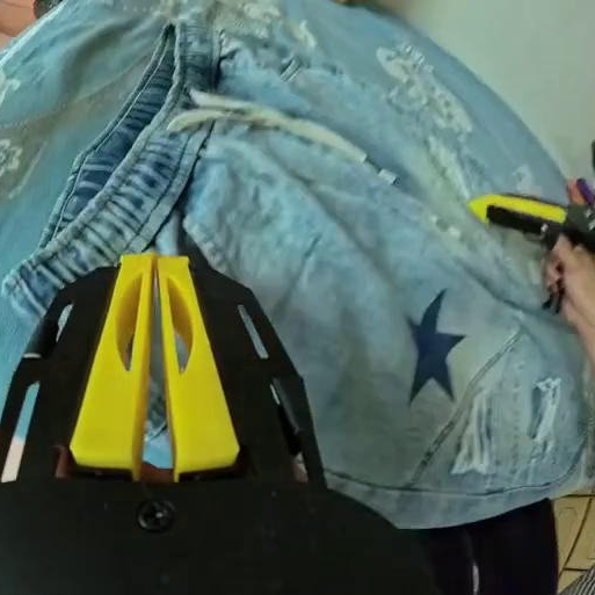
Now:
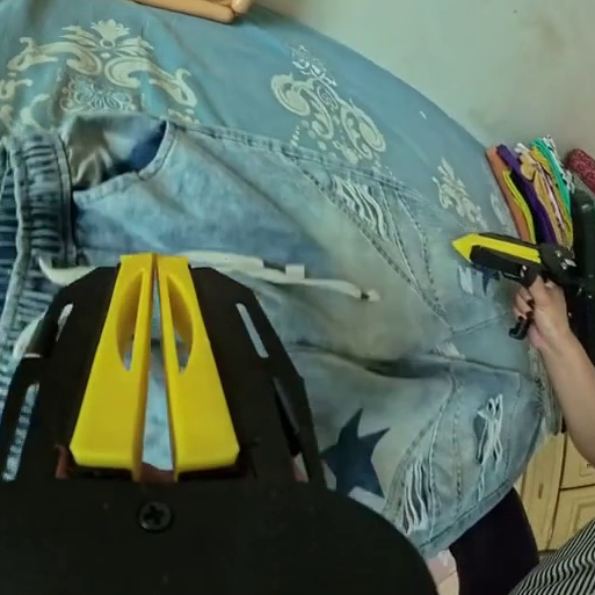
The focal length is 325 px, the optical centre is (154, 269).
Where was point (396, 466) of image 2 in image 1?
[467, 384]
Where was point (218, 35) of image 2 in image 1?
[336, 9]
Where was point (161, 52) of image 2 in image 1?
[289, 8]
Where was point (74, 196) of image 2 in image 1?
[221, 63]
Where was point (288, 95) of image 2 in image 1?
[390, 64]
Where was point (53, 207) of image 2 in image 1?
[203, 65]
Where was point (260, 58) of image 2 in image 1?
[369, 33]
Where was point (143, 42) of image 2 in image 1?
out of view
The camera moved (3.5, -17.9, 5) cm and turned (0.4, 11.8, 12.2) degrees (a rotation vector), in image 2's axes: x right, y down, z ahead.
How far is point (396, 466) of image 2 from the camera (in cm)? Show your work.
Match in image 1: (467, 384)
Lens distortion: too large to triangulate
Depth by eye ~ 28.9 cm
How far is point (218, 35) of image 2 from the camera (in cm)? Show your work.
Match in image 1: (336, 9)
Lens distortion: too large to triangulate
Depth by eye ~ 52.2 cm
